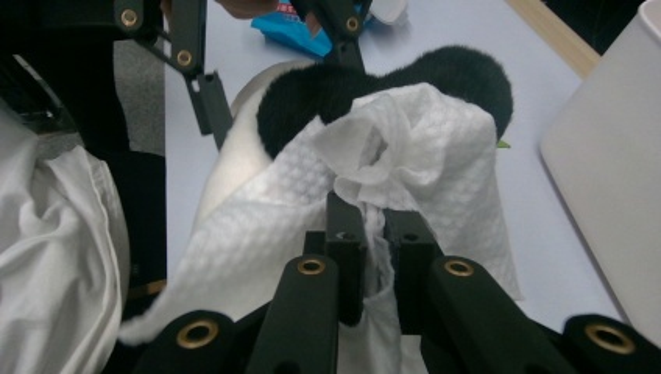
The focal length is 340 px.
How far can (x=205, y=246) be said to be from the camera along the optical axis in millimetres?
94

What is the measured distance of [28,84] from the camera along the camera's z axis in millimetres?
1233

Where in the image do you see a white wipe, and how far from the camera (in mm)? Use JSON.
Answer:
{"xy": [406, 156], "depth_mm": 95}

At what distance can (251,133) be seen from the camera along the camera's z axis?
13.3 cm

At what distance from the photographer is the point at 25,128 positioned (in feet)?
1.22

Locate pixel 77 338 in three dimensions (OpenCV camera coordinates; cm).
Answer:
(-22.0, 13.2, 29.2)

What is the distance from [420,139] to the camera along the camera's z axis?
3.67 inches

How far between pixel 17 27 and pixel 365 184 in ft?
1.57

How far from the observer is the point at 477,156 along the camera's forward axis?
3.81 inches

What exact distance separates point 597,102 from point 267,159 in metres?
0.29

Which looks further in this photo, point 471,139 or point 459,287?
point 471,139

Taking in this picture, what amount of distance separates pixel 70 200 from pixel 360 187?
0.37 metres

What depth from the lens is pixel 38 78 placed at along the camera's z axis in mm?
1347

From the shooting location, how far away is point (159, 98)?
1.37 metres

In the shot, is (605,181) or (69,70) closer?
(605,181)

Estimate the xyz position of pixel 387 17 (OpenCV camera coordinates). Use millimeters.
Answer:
(70, -209, 417)

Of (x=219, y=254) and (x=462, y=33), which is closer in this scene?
(x=219, y=254)

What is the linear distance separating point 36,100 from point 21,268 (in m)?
1.35
